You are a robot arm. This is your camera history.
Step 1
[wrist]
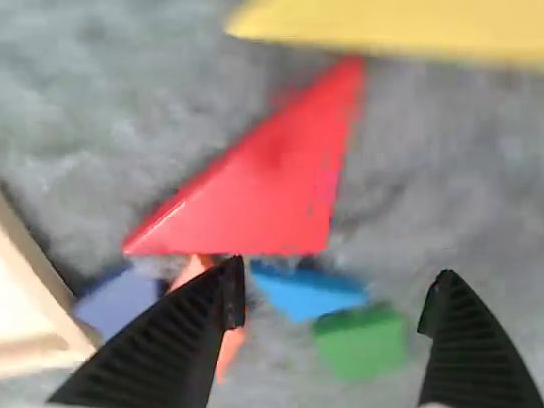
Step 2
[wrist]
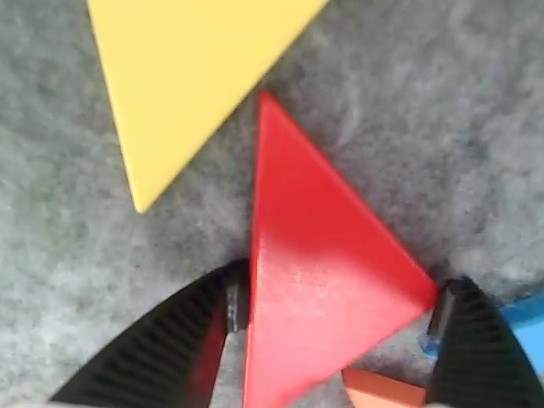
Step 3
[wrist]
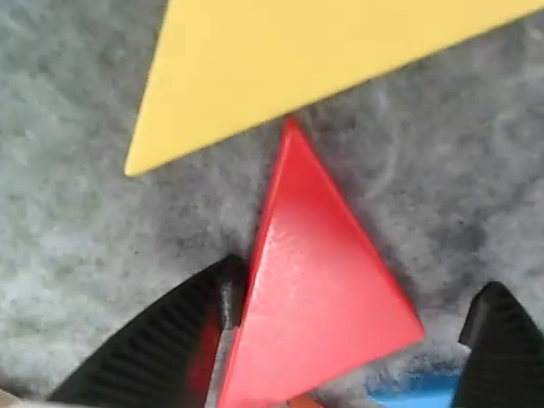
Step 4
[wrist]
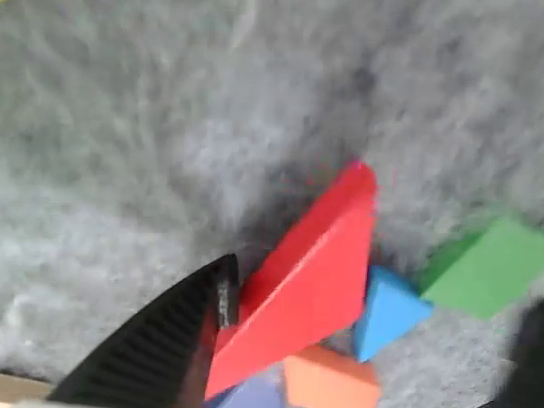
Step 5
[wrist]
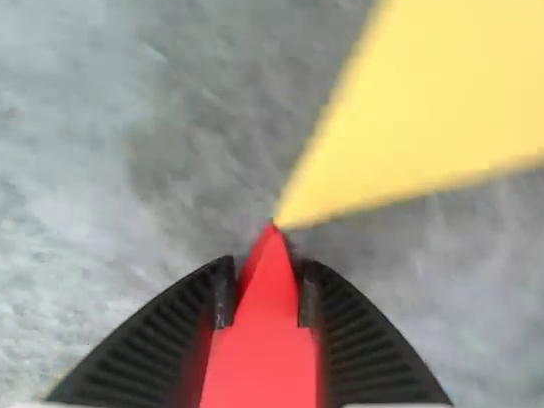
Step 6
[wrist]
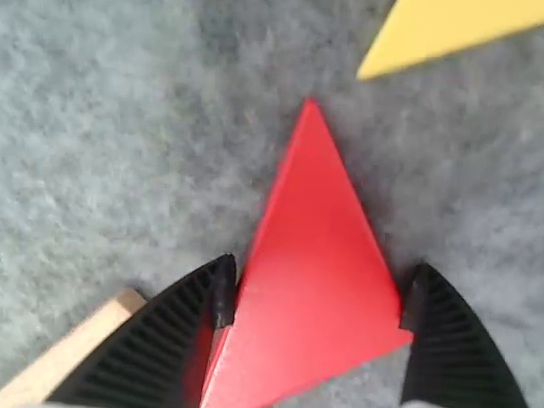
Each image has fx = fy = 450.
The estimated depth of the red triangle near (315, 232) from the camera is 112 millimetres.
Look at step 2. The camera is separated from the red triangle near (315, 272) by 108 millimetres.
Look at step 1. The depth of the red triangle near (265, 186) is 144 millimetres.
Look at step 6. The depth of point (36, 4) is 108 millimetres.
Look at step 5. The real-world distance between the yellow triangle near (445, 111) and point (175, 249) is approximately 79 millimetres.
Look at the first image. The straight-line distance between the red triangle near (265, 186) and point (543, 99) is 83 millimetres.
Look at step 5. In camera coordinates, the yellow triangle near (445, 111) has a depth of 105 millimetres.
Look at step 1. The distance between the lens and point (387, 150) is 141 millimetres.
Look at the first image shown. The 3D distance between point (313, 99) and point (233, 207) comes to 45 millimetres.
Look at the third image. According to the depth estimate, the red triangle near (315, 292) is 112 millimetres from the camera.
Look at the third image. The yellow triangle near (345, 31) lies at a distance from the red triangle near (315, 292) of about 61 millimetres.
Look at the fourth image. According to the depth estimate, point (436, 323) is 179 millimetres from the camera.
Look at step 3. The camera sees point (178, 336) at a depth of 95 millimetres.
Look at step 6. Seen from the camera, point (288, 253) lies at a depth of 114 millimetres.
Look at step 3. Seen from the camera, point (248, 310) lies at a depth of 115 millimetres.
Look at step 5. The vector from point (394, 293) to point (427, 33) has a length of 67 millimetres.
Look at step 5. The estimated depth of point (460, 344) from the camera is 129 millimetres.
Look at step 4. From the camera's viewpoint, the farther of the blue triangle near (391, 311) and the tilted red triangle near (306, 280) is the blue triangle.
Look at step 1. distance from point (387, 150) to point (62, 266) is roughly 127 millimetres
